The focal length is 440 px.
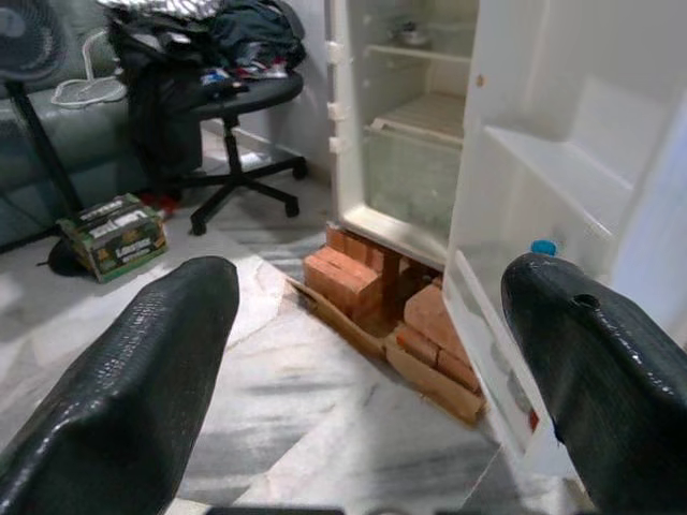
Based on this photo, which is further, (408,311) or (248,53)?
(248,53)

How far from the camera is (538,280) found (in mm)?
86

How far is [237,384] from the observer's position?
1.013 meters

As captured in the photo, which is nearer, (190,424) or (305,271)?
(190,424)

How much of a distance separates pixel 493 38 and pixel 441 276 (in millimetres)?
545

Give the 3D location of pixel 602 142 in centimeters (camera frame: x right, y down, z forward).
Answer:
(27.2, -12.2, 45.7)

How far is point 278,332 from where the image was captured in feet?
3.726

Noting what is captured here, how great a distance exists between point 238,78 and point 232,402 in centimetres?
93.6

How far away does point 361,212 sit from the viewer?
1.127 m

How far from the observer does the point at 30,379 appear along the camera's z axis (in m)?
1.055

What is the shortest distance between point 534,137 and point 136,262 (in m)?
1.237

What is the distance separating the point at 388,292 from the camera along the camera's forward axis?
1.159 m

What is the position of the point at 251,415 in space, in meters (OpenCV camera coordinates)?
(-0.205, 0.345, 0.949)

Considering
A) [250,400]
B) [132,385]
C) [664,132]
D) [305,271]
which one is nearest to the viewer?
[132,385]

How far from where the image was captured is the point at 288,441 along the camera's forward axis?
0.899 meters

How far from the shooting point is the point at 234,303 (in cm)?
10.3

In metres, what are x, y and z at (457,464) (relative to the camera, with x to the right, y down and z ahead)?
(0.218, 0.403, 0.845)

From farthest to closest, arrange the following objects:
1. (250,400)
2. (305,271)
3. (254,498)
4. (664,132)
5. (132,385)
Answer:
1. (305,271)
2. (250,400)
3. (254,498)
4. (664,132)
5. (132,385)

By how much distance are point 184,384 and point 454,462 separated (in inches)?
35.35

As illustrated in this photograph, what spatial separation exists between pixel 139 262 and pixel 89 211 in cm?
21.8

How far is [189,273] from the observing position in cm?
8.3

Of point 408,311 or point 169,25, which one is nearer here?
point 408,311

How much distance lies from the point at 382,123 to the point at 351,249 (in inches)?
12.97
